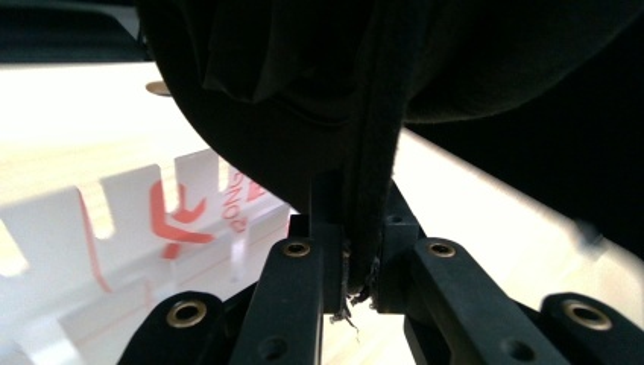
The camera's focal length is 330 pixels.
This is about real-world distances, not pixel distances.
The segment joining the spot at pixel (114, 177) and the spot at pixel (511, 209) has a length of 38.1cm.
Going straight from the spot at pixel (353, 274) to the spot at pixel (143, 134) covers 29.9cm.
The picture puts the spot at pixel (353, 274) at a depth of 8.3cm.
